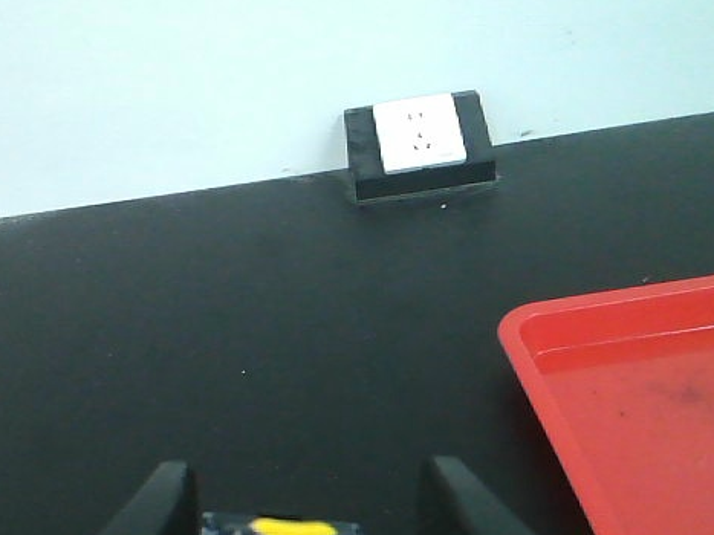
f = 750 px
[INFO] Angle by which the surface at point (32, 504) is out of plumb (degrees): 90
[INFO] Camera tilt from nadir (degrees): 59
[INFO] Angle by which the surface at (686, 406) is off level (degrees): 1
